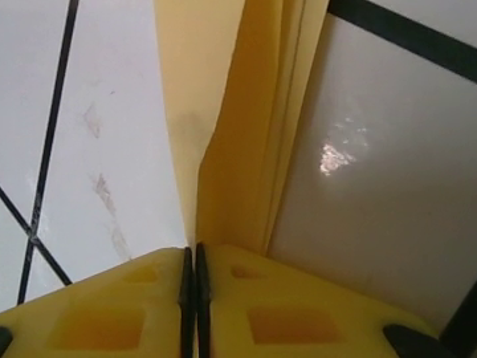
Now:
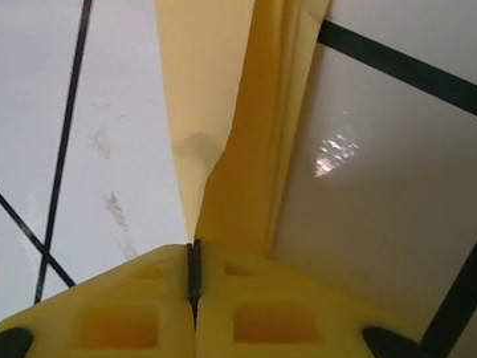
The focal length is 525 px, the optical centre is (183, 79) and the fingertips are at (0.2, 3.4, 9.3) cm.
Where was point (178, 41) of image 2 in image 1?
[173, 11]
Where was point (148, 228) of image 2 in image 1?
[138, 213]
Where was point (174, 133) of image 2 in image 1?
[169, 109]
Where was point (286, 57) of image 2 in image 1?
[291, 28]
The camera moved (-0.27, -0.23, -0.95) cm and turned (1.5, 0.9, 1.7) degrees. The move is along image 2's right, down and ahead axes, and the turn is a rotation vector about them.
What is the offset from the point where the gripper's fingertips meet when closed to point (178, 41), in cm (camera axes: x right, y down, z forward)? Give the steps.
Same point in image 1: (173, 11)
Lens distortion: small
Without the rotation = (173, 11) rotated by (-1.5, -0.9, -1.7) degrees = (163, 25)
Parallax in y = 25 − 41 = -16 px
Pixels from centre = 25 − 79 = -54 px
Depth = (focal length × move down − pixels from centre × move ahead) / parallax = (525 × (-0.23) − (-54) × (-0.95)) / (-16) = (-120.75 − 51.3) / (-16) = -172.05 / (-16) = 10.8 cm
Right of the camera = (x − centre x) × depth / focal length = (178 − 183) × 10.8 / 525 = -0.1 cm
Down from the camera = (y − centre y) × depth / focal length = (41 − 79) × 10.8 / 525 = -0.8 cm
Offset = (right, down, depth) − fingertips = (-0.1, -0.8, 10.8) − (0.2, 3.4, 9.3) = (-0.3, -4.2, 1.5) cm
Would the fingertips close on that exact spot? no
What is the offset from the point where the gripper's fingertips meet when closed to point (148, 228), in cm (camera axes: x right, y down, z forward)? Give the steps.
Same point in image 1: (138, 213)
Lens distortion: small
Without the rotation = (138, 213) rotated by (-1.5, -0.9, -1.7) degrees = (134, 229)
Parallax in x = 134 − 148 = -14 px
Pixels from centre = 134 − 183 = -49 px
Depth = (focal length × move right − pixels from centre × move ahead) / parallax = (525 × (-0.27) − (-49) × (-0.95)) / (-14) = (-141.75 − 46.55) / (-14) = -188.3 / (-14) = 13.5 cm
Right of the camera = (x − centre x) × depth / focal length = (148 − 183) × 13.5 / 525 = -0.9 cm
Down from the camera = (y − centre y) × depth / focal length = (228 − 79) × 13.5 / 525 = 3.8 cm
Offset = (right, down, depth) − fingertips = (-0.9, 3.8, 13.5) − (0.2, 3.4, 9.3) = (-1.1, 0.4, 4.2) cm
Would the fingertips close on that exact spot? no
